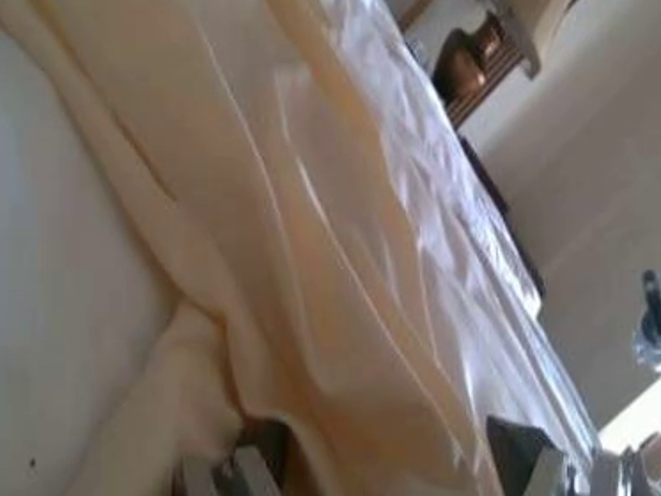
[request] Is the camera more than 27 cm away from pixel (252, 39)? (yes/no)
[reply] yes
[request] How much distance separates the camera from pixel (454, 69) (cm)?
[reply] 228.9 cm
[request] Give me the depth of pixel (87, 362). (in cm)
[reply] 16.0 cm
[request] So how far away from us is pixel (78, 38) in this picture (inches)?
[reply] 9.1 in
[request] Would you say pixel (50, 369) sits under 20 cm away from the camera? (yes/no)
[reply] yes
